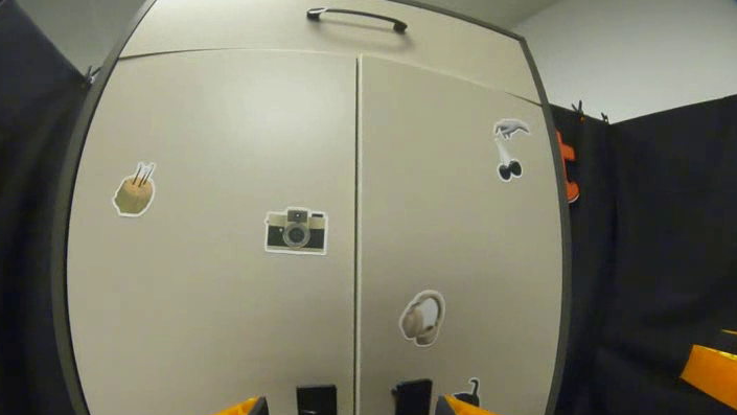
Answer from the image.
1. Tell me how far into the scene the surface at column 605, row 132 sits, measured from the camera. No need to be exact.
That's 1063 millimeters.
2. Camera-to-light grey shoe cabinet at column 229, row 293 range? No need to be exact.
Estimated at 199 millimeters.
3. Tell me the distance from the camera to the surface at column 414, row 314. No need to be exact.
Close to 233 millimeters.
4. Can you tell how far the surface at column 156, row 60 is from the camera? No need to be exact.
Somewhere near 221 millimeters.
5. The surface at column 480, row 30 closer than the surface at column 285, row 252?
no
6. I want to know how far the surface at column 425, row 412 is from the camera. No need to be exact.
Around 213 millimeters.
